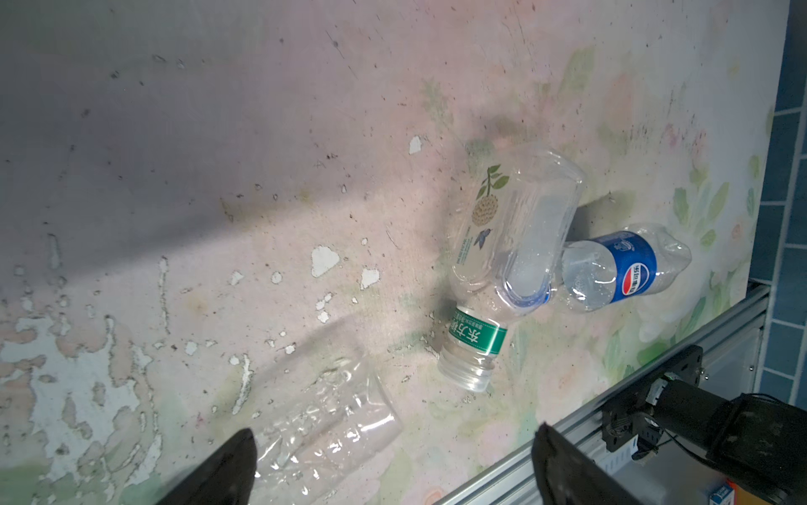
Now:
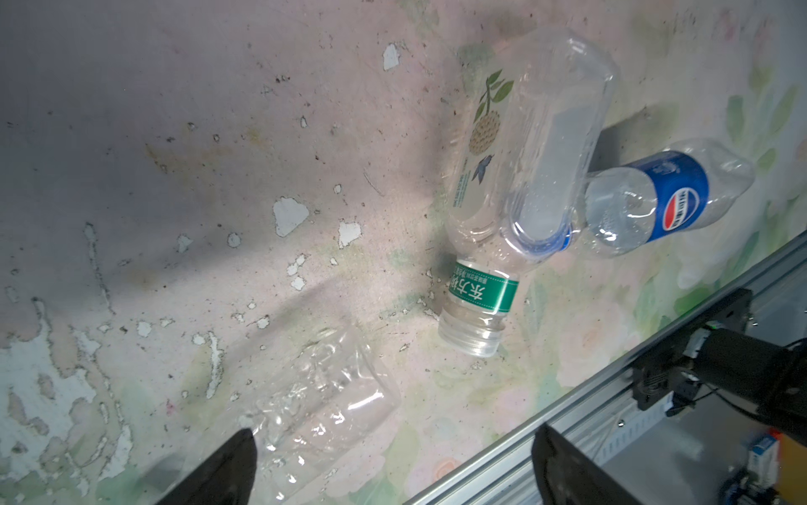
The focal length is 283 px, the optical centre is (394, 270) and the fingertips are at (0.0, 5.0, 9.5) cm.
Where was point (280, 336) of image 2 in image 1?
[303, 362]
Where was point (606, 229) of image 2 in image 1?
[578, 290]
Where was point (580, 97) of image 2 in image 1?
[558, 193]
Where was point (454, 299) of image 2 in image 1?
[453, 339]
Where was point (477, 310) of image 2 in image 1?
[472, 350]
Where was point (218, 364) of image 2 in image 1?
[247, 383]
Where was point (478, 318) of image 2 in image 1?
[472, 357]
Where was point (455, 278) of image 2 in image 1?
[455, 322]
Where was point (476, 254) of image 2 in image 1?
[471, 302]
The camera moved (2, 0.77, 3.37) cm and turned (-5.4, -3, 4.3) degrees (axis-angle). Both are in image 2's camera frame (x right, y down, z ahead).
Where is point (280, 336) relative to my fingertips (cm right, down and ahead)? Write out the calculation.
Same point in image 1: (303, 362)
Lens distortion: small
Corrected for the turn = (303, 362) rotated by (5.4, 3, -4.3) degrees = (327, 338)
Parallax in x = 327 − 280 = 47 px
Pixels from centre = 327 − 394 = -67 px
Depth = (focal length × move right − pixels from centre × move ahead) ÷ parallax = (283 × 2 − (-67) × 3.37) ÷ 47 = (566 − (-225.79)) ÷ 47 = 791.79 ÷ 47 = 16.8 cm
Right of the camera ≈ -6.8 cm
Down from the camera ≈ 3.7 cm
From the fingertips = (right, down, depth) − fingertips = (-6.8, 3.7, 16.8) − (0.0, 5.0, 9.5) = (-6.8, -1.3, 7.3) cm
Between the fingers? no
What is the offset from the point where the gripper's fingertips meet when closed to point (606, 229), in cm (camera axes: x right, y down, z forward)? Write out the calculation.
Same point in image 1: (578, 290)
Lens distortion: small, but non-square pixels can throw off triangulation
Depth by eye ≈ 19.0 cm
Right of the camera ≈ 14.3 cm
Down from the camera ≈ -2.6 cm
From the fingertips = (right, down, depth) − fingertips = (14.3, -2.6, 19.0) − (0.0, 5.0, 9.5) = (14.3, -7.6, 9.5) cm
Between the fingers? no
